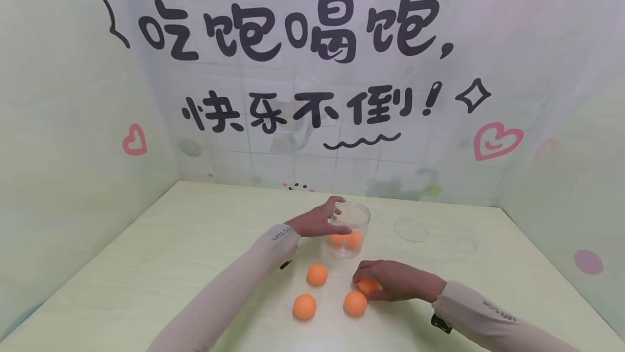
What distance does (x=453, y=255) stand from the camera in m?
0.557

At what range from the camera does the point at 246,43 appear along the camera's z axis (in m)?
0.489

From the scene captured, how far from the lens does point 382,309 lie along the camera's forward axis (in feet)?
1.382

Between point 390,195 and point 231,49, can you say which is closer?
point 231,49

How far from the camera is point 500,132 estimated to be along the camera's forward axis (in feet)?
1.920

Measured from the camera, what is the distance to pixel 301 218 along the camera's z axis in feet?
1.484

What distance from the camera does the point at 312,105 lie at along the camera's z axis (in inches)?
22.38

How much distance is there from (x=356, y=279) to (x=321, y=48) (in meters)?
0.524

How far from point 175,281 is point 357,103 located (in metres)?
0.564

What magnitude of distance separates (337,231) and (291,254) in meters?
0.099

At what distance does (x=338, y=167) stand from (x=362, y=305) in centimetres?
38.3

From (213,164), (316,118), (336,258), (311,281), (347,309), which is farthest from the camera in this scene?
(213,164)

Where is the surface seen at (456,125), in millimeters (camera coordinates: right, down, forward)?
(337, -135, 581)

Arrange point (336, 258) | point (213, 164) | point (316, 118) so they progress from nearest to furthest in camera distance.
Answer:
1. point (336, 258)
2. point (316, 118)
3. point (213, 164)

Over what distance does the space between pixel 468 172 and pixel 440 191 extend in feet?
0.313

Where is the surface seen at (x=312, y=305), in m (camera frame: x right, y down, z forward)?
(-0.014, 0.252, 0.405)

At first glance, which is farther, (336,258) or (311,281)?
(336,258)

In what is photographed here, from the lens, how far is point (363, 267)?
43.7cm

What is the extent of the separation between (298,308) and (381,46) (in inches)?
22.66

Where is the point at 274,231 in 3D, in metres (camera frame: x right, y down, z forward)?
(-0.077, 0.104, 0.383)

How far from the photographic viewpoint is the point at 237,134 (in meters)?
0.619

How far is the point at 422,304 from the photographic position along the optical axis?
1.394 feet
